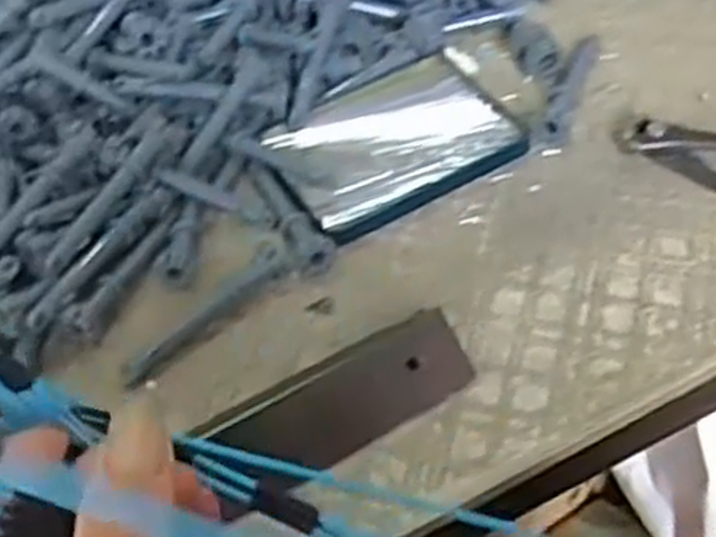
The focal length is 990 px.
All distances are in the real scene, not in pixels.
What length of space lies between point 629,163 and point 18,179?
319 mm

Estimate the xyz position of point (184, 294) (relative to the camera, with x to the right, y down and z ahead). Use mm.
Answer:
(-87, 12, 496)

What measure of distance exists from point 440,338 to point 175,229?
15.8 centimetres

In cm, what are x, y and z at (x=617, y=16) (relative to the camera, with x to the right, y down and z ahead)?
(16.0, -15.6, 60.0)

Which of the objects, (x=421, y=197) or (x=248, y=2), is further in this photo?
(x=248, y=2)

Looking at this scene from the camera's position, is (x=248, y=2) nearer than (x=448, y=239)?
No

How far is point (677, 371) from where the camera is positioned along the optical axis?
43.3cm

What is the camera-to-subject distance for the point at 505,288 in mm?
474

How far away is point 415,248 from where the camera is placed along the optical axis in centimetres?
49.8

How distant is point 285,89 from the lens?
21.76 inches

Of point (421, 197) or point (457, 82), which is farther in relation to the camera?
point (457, 82)

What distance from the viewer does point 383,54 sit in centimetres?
59.5

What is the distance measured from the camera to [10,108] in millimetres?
524

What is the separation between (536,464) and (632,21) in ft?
1.021

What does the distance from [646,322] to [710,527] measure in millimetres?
443

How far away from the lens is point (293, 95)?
0.553 m

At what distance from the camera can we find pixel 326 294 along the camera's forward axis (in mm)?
487

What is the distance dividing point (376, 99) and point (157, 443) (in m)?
0.341

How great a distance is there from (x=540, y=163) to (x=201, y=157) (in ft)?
0.605

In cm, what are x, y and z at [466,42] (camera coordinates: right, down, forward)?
(6.7, -14.0, 60.5)

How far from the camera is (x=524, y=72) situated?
57.5cm
